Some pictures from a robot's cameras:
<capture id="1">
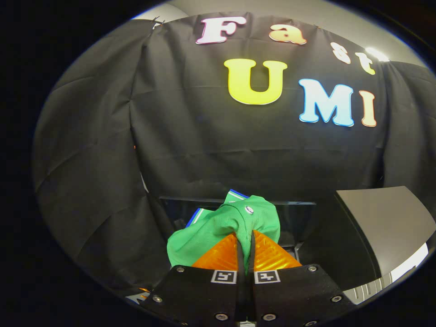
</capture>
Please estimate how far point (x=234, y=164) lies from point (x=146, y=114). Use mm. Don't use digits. Five hundred forty-seven millimetres
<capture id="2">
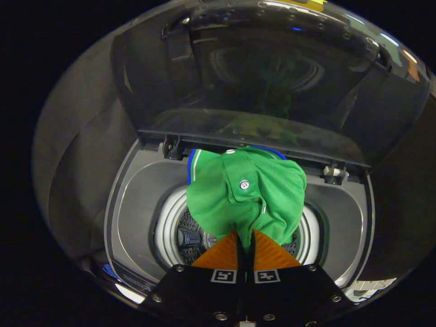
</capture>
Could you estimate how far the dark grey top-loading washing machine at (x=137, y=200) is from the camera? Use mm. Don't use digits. One hundred ninety-five millimetres
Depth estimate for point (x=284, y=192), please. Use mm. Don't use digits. One hundred thirty-five millimetres
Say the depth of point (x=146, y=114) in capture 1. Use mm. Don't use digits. Six hundred twenty-nine millimetres
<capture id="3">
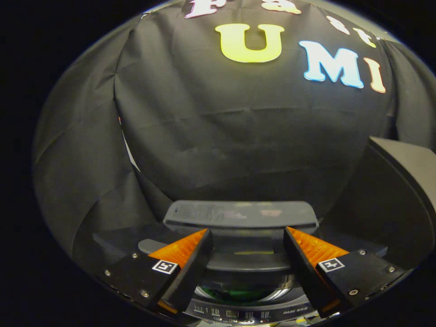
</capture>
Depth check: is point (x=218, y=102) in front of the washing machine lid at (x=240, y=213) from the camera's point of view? Nope
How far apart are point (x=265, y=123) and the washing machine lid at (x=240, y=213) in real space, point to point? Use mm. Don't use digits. Four hundred sixty-six millimetres
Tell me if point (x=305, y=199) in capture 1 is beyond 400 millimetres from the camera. Yep
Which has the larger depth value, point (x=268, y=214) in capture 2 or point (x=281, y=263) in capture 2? Point (x=268, y=214) in capture 2
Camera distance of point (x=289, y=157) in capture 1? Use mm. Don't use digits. Seven hundred forty-seven millimetres
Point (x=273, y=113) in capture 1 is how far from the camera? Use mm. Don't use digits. Six hundred eighty-six millimetres
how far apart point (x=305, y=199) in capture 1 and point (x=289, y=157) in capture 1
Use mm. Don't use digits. Three hundred fifty-four millimetres
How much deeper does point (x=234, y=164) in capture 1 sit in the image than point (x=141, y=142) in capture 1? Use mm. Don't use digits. One hundred eighteen millimetres
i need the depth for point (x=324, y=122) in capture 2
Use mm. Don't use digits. One hundred fifty-one millimetres
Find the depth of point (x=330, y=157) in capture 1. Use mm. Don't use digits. Six hundred ninety-three millimetres
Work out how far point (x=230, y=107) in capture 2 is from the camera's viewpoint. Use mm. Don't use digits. One hundred eighty-three millimetres
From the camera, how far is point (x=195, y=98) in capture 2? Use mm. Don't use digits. One hundred eighty-five millimetres
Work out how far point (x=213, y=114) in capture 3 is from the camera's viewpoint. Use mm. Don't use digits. Five hundred ninety-one millimetres
